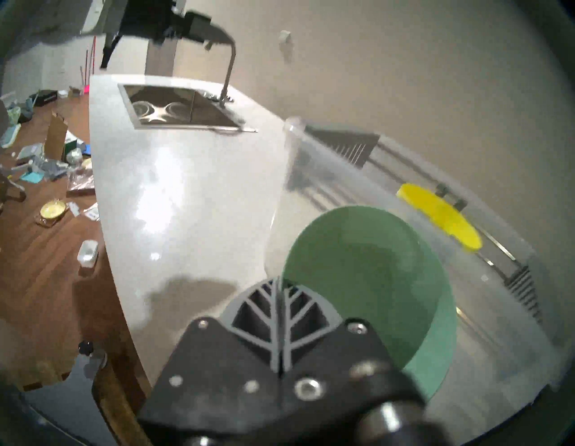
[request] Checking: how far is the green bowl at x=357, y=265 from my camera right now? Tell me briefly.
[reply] Roughly 169 mm from the viewpoint.
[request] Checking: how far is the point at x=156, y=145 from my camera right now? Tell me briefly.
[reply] Roughly 547 mm from the viewpoint.
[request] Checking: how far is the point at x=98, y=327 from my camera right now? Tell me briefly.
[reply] Roughly 865 mm from the viewpoint.
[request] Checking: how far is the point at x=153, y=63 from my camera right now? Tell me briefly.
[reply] Roughly 3050 mm from the viewpoint.
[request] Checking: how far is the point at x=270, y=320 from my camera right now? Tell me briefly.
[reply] Roughly 85 mm from the viewpoint.
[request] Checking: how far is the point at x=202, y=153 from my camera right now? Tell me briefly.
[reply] Roughly 589 mm from the viewpoint.
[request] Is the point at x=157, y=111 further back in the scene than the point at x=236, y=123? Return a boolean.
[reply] False
